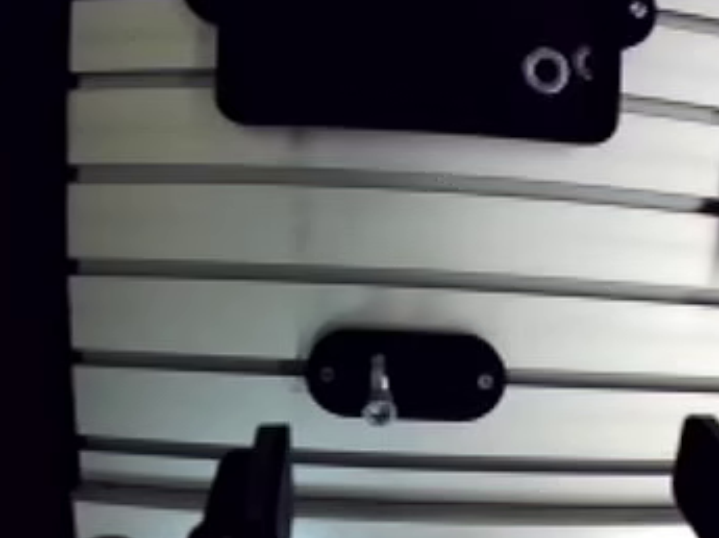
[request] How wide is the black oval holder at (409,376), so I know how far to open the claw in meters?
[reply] Around 0.046 m
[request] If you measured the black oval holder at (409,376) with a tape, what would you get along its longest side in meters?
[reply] Around 0.106 m
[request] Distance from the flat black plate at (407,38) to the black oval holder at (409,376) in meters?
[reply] Around 0.171 m
